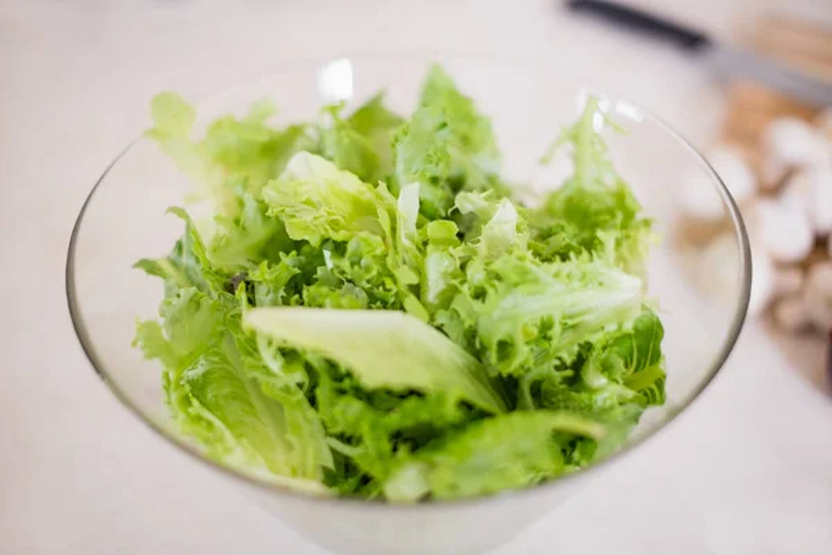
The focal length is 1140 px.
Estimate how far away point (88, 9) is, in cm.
75.0
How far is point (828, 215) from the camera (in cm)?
55.2
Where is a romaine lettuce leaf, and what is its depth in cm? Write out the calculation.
Pixel: (388, 353)
Opposite edges: (250, 311), (499, 394)
Apparent span = √((499 - 250)² + (394 - 311)²) = 262 px
Actual span ≈ 8.6 cm
Distance from the camera = focal length × actual span / apparent span = 1140 × 8.6 / 262 = 37.4 cm
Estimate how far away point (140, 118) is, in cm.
65.7
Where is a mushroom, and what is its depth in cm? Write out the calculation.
Pixel: (789, 149)
Opposite edges: (761, 171), (813, 128)
Apparent span = √((813 - 761)² + (171 - 128)²) = 67 px
Actual span ≈ 3.4 cm
Distance from the camera = focal length × actual span / apparent span = 1140 × 3.4 / 67 = 57.9 cm
